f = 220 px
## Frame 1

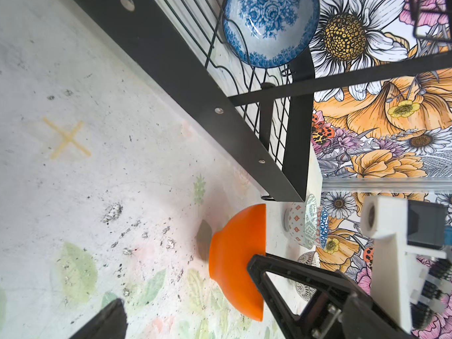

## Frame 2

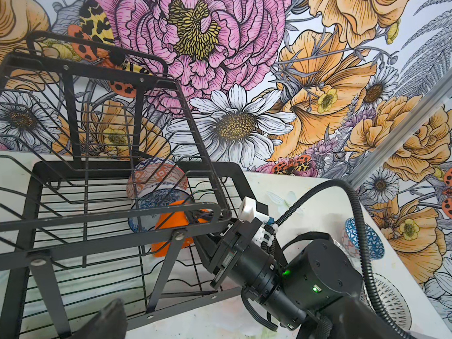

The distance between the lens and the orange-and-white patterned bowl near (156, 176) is 401 mm.
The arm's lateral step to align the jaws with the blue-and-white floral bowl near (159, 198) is 132 mm left.
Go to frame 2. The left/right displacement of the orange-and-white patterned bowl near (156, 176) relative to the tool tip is 146 mm left.
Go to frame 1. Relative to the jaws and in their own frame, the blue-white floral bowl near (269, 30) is 48 mm right, 133 mm up and 321 mm forward.
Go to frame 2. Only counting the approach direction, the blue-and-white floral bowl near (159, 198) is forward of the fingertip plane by 270 mm.
